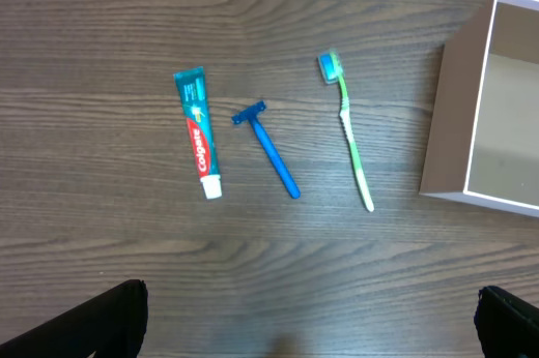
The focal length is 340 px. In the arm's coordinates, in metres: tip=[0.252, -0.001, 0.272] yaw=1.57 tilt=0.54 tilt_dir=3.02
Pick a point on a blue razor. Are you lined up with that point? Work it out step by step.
Blue razor: pixel (249, 114)
Spot straight below the gripper: (295, 228)
Error right in the image ≈ -0.051 m
Error up in the image ≈ 0.124 m
Image right, in the arm's axes = (cos(yaw), sin(yaw)) = (cos(1.57), sin(1.57)) = (0.001, 1.000)
Image up, in the arm's axes = (-sin(yaw), cos(yaw)) = (-1.000, 0.001)
Move = error right × image right + error up × image up = -0.051 × (0.001, 1.000) + 0.124 × (-1.000, 0.001) = (-0.124, -0.051) m
Target = tip + move = (0.252, -0.001) + (-0.124, -0.051) = (0.128, -0.052) m
Length of the move = √((-0.124)² + (-0.051)²) = 0.134 m
Lined up (within 0.02 m)? 0.134 ≥ 0.02, so no
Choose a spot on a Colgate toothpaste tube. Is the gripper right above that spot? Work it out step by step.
Colgate toothpaste tube: pixel (190, 79)
Spot straight below the gripper: (295, 228)
Error right in the image ≈ -0.117 m
Error up in the image ≈ 0.163 m
Image right, in the arm's axes = (cos(yaw), sin(yaw)) = (cos(1.57), sin(1.57)) = (0.001, 1.000)
Image up, in the arm's axes = (-sin(yaw), cos(yaw)) = (-1.000, 0.001)
Move = error right × image right + error up × image up = -0.117 × (0.001, 1.000) + 0.163 × (-1.000, 0.001) = (-0.163, -0.117) m
Target = tip + move = (0.252, -0.001) + (-0.163, -0.117) = (0.089, -0.118) m
Length of the move = √((-0.163)² + (-0.117)²) = 0.201 m
Lined up (within 0.02 m)? 0.201 ≥ 0.02, so no
